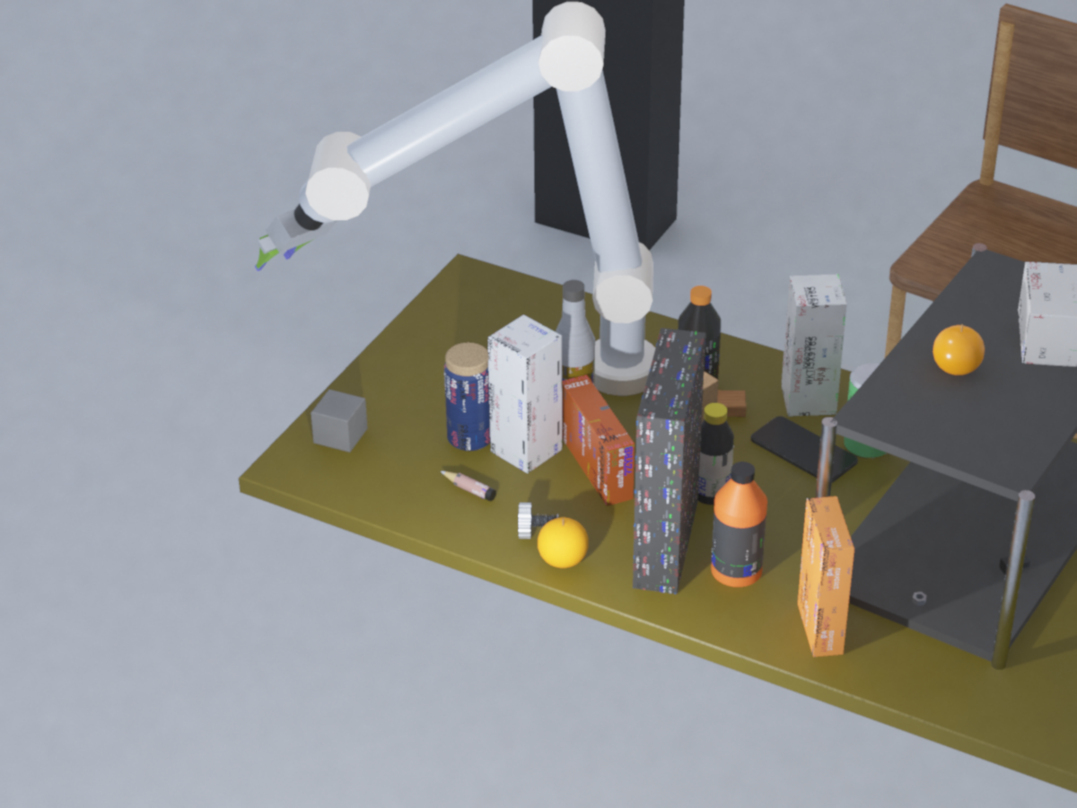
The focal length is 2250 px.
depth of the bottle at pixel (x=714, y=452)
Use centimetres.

That's 300 cm.

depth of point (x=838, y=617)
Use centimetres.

That's 279 cm.

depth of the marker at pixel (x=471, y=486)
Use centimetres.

That's 307 cm.

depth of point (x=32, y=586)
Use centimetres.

That's 430 cm.

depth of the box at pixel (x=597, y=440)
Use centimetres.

That's 302 cm.

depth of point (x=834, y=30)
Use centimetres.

That's 597 cm.

